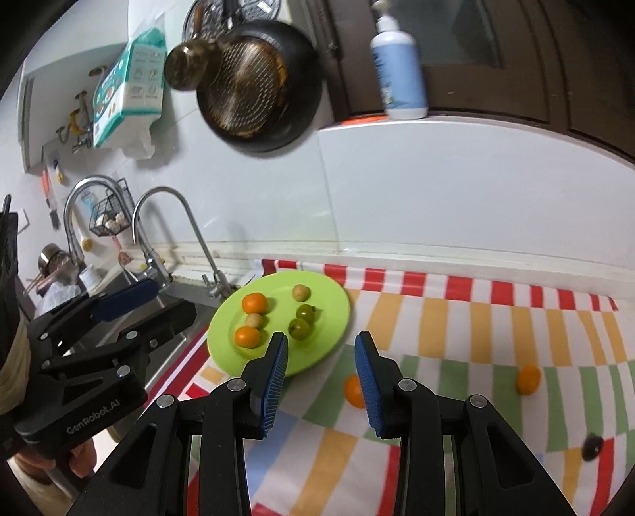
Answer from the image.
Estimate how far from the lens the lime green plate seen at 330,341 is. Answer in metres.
approx. 0.295 m
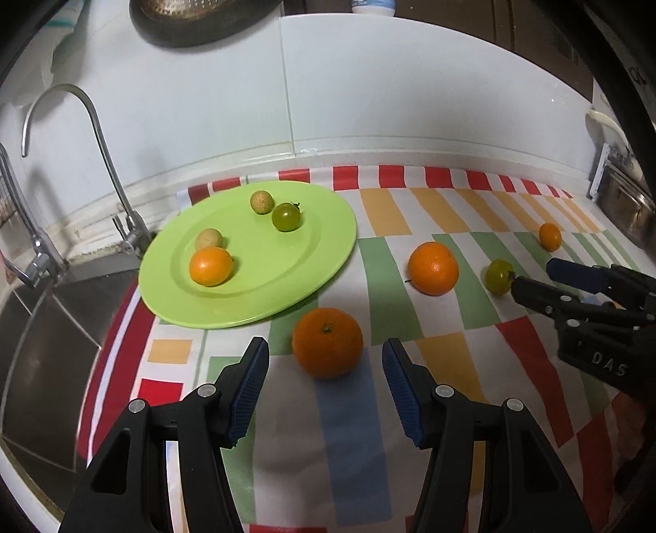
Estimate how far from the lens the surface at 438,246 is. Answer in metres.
approx. 0.169 m
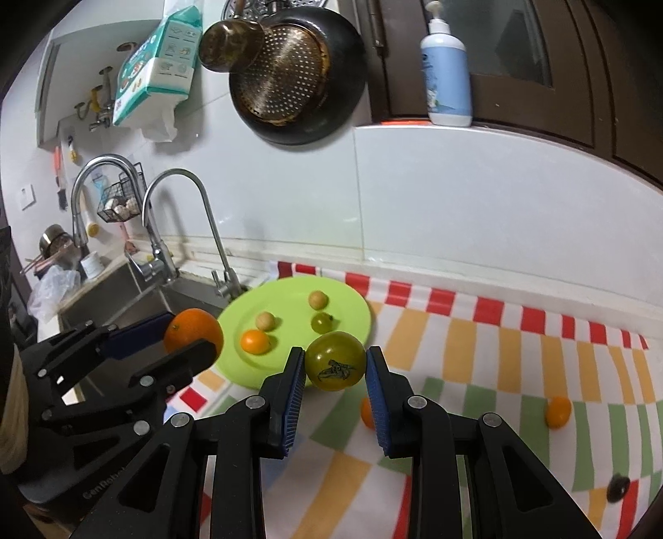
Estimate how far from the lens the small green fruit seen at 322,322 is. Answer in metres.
approx. 0.315 m
